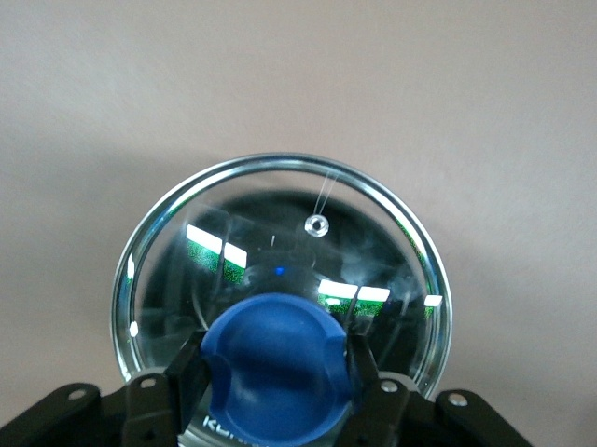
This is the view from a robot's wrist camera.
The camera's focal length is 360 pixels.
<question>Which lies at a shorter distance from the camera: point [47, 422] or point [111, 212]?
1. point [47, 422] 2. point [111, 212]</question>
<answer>1</answer>
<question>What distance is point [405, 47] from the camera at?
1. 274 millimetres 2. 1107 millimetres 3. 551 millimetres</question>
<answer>1</answer>
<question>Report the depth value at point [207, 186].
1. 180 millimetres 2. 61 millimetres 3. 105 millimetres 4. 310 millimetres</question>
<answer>1</answer>
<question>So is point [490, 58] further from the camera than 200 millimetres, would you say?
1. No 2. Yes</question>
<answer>2</answer>
